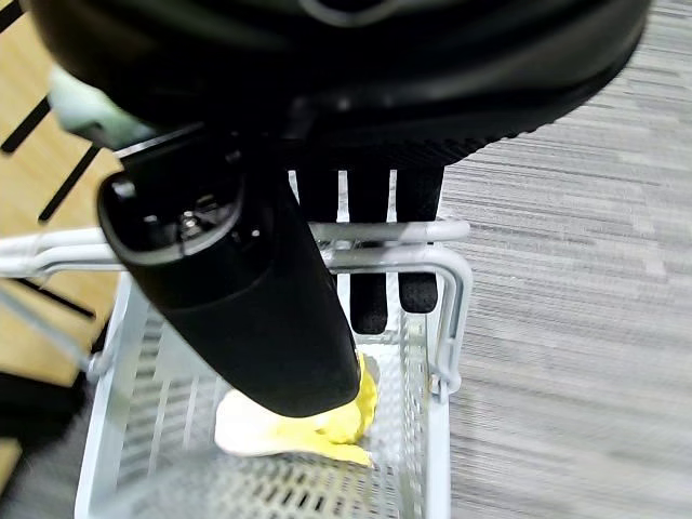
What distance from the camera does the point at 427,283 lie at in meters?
0.12

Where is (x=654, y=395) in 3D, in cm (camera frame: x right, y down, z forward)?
(52.7, 21.4, 55.1)

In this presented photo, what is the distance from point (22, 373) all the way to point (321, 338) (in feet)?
1.96

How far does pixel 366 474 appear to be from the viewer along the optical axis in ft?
1.18

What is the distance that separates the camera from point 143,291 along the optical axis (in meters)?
0.06

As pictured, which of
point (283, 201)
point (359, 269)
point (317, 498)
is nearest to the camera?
point (283, 201)

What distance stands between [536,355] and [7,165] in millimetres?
839

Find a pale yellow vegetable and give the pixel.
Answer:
(304,427)

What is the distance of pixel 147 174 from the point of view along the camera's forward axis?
0.182 feet

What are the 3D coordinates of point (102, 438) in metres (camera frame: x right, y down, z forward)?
(-0.176, 0.122, 0.235)

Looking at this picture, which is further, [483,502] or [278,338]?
[483,502]

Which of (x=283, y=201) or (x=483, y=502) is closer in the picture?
(x=283, y=201)

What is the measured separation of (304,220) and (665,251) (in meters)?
0.92

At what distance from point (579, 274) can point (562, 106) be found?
29.71 inches

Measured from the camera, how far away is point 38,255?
15.2 centimetres

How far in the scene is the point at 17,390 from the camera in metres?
0.45

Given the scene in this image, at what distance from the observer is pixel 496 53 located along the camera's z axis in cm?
4.3

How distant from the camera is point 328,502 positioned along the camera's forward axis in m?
0.31
